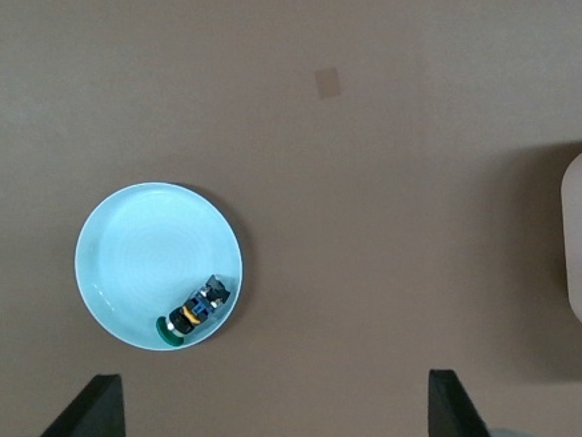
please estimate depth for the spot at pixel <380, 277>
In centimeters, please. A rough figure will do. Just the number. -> 56
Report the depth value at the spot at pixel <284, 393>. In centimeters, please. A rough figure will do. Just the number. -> 59
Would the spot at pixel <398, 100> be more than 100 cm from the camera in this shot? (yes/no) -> No
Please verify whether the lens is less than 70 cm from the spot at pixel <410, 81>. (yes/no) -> Yes
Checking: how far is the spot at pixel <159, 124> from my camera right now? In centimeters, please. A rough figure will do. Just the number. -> 56
